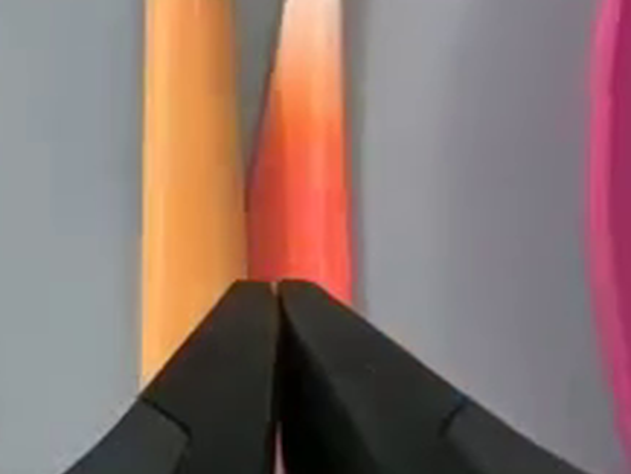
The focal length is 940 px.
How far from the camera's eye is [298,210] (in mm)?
148

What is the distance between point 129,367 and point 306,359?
73 millimetres

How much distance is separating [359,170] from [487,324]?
32 mm

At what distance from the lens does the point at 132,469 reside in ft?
0.208

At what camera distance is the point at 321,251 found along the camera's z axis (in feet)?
0.484

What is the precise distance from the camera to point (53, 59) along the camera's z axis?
0.147 meters

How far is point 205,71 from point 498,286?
0.059 meters

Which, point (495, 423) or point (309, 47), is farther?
point (309, 47)

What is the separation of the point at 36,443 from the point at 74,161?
0.047m

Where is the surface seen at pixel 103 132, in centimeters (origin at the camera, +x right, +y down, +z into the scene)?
(-3.5, -1.7, 14.9)

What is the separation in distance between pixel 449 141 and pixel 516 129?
11mm

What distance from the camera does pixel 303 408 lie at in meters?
0.088

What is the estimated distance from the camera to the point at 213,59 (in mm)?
140

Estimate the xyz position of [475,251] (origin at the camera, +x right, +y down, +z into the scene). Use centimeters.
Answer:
(2.5, 0.2, 15.8)

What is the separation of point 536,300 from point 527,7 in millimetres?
48

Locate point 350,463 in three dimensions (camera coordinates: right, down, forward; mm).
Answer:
(2, 18, 76)

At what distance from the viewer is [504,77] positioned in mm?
156

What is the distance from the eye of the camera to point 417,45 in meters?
0.154

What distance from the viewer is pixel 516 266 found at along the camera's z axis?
0.159 m

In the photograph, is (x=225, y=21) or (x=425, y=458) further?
(x=225, y=21)
